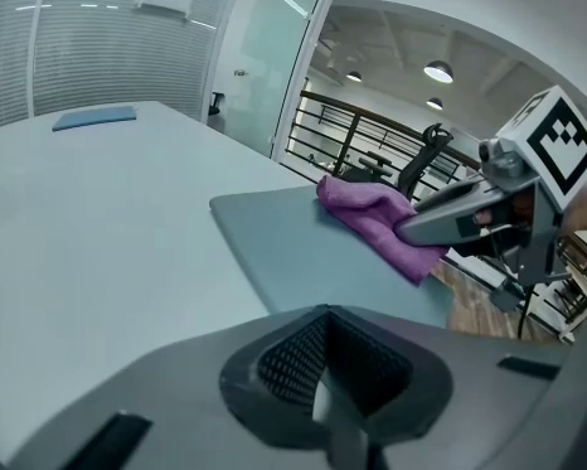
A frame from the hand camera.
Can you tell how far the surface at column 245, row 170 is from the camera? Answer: It's about 28 cm away.
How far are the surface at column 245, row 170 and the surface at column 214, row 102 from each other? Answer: That's roughly 328 cm.
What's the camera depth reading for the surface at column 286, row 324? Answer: Roughly 9 cm from the viewpoint.
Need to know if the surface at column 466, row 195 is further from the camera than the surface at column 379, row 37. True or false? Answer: False
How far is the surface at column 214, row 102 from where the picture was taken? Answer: 258 cm.
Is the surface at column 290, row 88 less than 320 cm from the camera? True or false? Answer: True
